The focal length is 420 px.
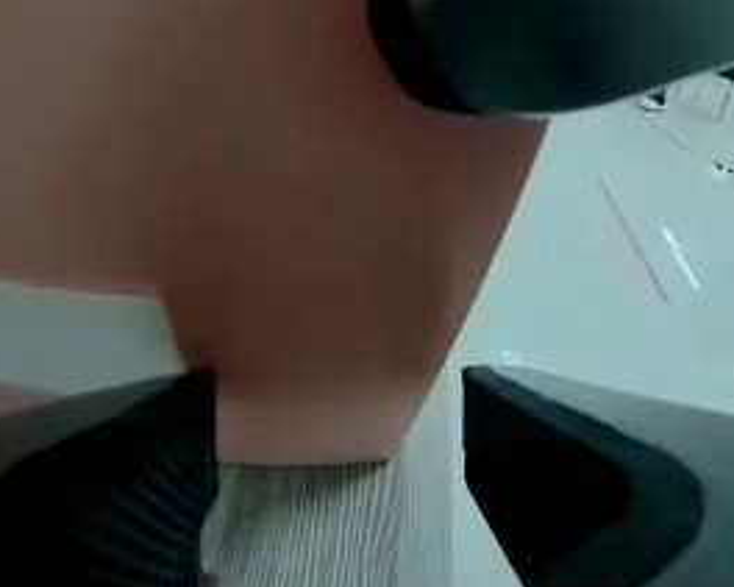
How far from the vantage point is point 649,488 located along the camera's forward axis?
0.041m

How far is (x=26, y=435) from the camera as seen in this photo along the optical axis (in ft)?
0.133

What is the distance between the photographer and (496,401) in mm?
70

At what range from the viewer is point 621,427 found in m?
0.051

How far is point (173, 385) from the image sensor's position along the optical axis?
6.5cm

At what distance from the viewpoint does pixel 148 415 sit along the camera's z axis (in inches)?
2.20
